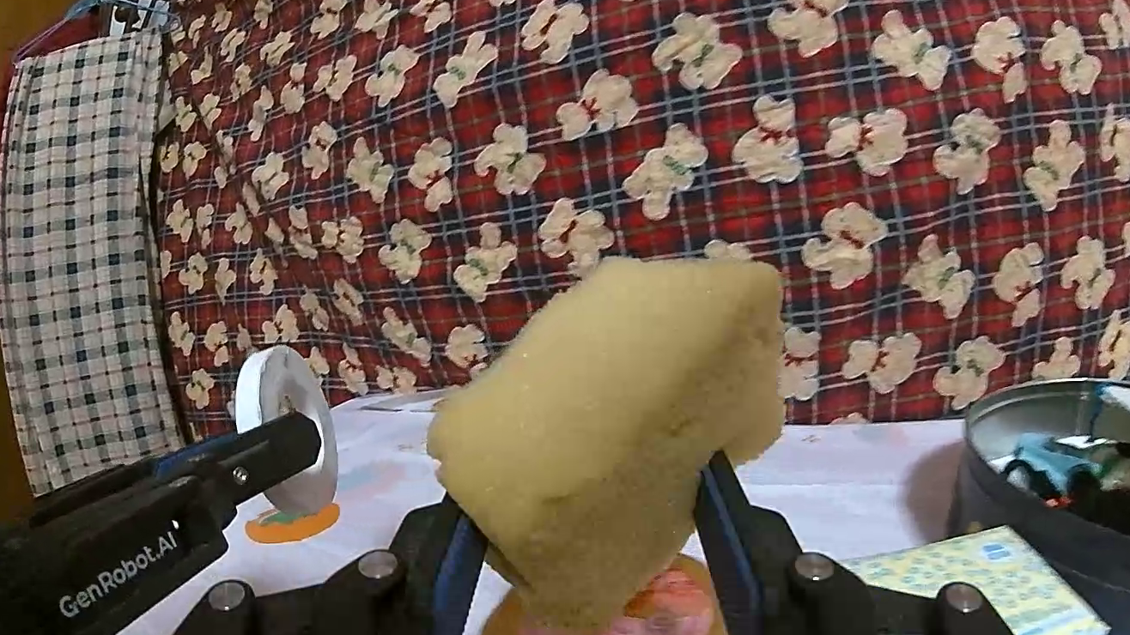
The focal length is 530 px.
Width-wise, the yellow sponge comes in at 0.051 metres.
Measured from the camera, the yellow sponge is 0.091 metres away.
